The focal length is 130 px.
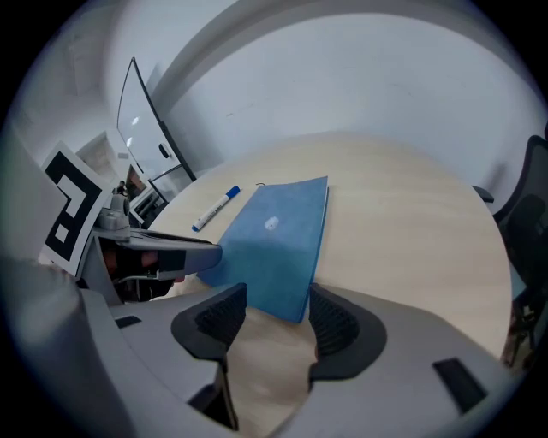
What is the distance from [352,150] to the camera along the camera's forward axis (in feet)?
1.077

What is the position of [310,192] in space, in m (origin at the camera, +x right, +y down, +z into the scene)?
(0.056, -0.043, 0.206)

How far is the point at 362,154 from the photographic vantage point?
29.5cm

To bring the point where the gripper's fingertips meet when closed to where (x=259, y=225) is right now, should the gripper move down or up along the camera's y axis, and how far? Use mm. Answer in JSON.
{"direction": "up", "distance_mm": 43}

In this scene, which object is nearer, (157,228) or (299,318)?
(299,318)

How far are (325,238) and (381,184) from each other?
0.530ft

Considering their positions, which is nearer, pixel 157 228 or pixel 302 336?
pixel 302 336

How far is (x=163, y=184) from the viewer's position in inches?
75.07

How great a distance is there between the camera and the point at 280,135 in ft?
2.260

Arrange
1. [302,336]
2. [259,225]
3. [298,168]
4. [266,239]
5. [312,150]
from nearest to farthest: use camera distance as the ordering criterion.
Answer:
[302,336]
[266,239]
[259,225]
[298,168]
[312,150]

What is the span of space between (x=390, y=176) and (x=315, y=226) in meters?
0.206

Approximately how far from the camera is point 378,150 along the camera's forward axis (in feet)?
0.966

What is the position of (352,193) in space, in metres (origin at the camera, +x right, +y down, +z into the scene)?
(0.130, -0.043, 0.200)

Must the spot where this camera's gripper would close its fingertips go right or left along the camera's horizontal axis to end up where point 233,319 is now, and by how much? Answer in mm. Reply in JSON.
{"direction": "left", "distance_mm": 25}

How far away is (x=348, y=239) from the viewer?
146 mm

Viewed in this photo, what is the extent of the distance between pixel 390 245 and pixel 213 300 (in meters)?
0.184

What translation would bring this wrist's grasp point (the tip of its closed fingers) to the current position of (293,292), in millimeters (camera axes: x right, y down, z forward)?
(24, 20, 11)

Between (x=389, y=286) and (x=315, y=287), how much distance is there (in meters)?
0.082

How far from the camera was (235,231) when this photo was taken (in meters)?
0.208

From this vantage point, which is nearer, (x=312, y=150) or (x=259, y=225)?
(x=259, y=225)

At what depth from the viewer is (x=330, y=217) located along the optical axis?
7.02 inches

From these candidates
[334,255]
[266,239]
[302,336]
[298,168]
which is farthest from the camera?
[298,168]

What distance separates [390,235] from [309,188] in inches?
5.51

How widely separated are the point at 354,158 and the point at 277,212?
0.261m

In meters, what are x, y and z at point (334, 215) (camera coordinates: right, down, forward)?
(0.085, -0.006, 0.179)

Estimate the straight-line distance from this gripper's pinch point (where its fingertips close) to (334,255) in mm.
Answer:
81

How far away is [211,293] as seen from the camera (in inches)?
3.00
